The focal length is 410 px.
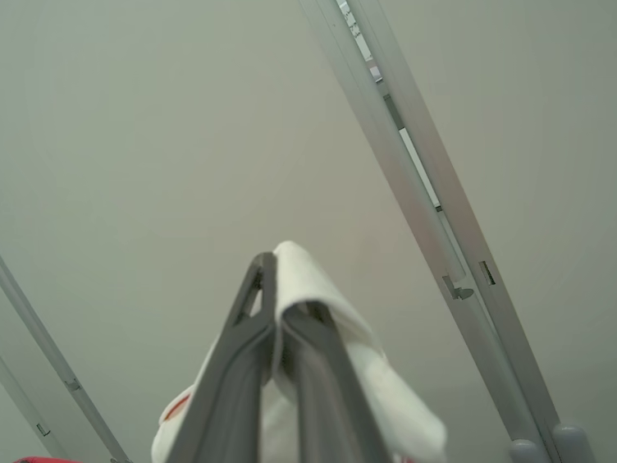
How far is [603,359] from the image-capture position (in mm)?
487

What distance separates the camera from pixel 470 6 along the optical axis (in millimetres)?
417

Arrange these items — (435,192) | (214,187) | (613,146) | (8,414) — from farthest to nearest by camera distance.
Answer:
1. (8,414)
2. (214,187)
3. (435,192)
4. (613,146)

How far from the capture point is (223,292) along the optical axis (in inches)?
26.01

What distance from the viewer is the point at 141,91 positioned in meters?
0.59

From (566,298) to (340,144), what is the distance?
308mm

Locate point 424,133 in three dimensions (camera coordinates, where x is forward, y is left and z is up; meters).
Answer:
(0.473, -0.130, 0.110)

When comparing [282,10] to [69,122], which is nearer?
[282,10]

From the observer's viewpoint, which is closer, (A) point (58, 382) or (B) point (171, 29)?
(B) point (171, 29)

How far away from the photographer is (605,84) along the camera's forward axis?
0.40 metres

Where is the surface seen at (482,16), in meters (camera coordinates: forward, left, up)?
(0.417, -0.172, 0.213)

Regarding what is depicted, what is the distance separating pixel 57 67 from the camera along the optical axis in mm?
631

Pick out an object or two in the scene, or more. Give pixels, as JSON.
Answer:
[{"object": "garment", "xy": [390, 406]}]

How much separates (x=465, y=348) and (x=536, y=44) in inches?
13.96

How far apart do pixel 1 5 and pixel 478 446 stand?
1016 millimetres

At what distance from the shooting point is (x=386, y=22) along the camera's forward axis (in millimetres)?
449

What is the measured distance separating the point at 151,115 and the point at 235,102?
0.15m

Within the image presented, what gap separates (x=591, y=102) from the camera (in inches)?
16.01
